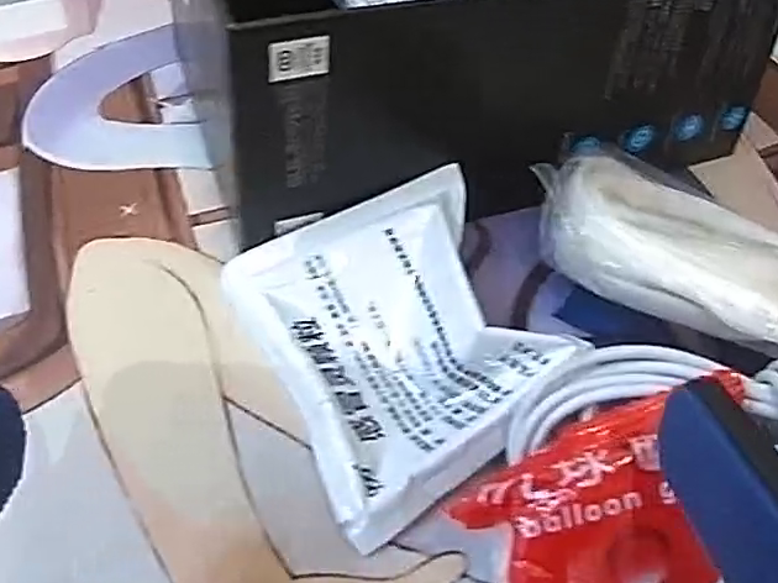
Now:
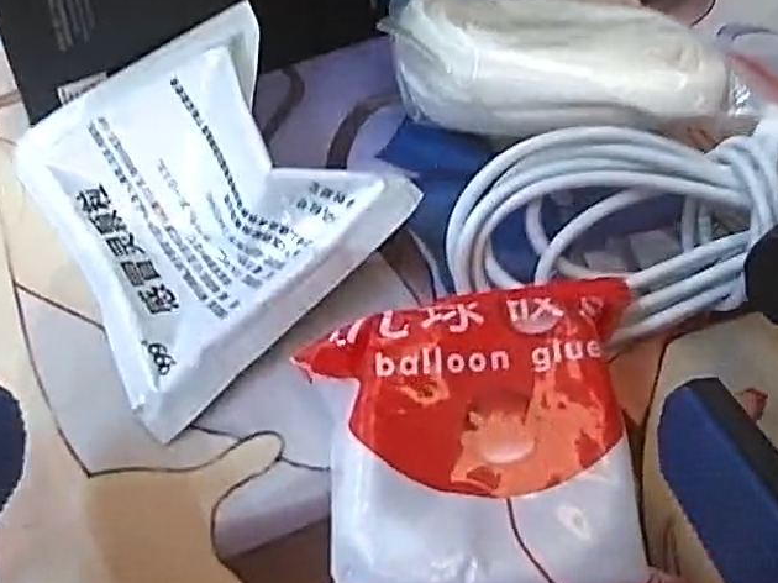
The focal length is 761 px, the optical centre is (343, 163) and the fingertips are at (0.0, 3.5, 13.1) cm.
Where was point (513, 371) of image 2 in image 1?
[644, 508]
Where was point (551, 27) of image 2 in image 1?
[703, 230]
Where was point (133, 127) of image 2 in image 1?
[347, 268]
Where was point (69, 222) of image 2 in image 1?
[282, 348]
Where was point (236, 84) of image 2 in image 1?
[448, 241]
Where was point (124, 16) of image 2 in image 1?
[346, 164]
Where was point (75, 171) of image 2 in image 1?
[290, 300]
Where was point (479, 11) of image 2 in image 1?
[647, 198]
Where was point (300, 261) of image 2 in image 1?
[500, 408]
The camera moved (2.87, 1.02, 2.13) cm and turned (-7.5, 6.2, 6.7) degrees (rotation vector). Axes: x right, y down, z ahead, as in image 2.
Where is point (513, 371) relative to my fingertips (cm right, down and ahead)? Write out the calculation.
Same point in image 1: (644, 508)
Lens distortion: too large to triangulate
Estimated depth ≈ 11.2 cm
Right of the camera ≈ 2.6 cm
Down from the camera ≈ 3.2 cm
Offset = (right, down, depth) − fingertips = (2.6, 3.2, 11.2) − (0.0, 3.5, 13.1) = (2.6, -0.3, -1.9) cm
Between the fingers? maybe
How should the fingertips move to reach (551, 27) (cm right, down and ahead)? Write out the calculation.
Same point in image 1: (703, 230)
Lens distortion: too large to triangulate
Estimated depth ≈ 16.2 cm
Right of the camera ≈ 4.6 cm
Down from the camera ≈ -3.0 cm
Offset = (right, down, depth) − fingertips = (4.6, -3.0, 16.2) − (0.0, 3.5, 13.1) = (4.6, -6.5, 3.1) cm
Between the fingers? no
